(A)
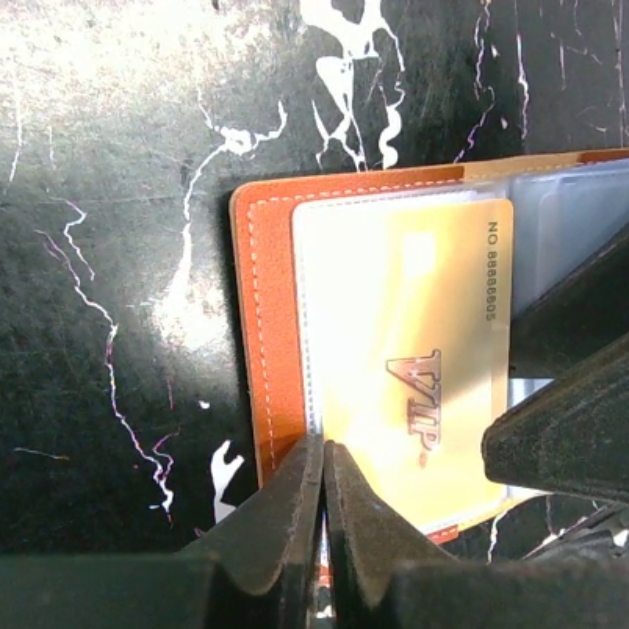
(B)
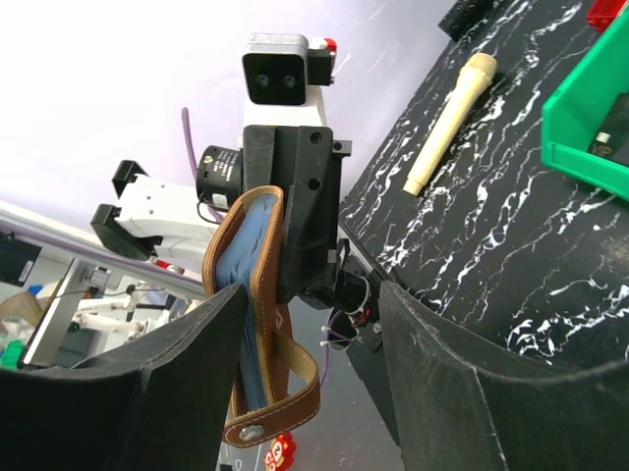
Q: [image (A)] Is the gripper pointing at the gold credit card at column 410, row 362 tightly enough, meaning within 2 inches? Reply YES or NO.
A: YES
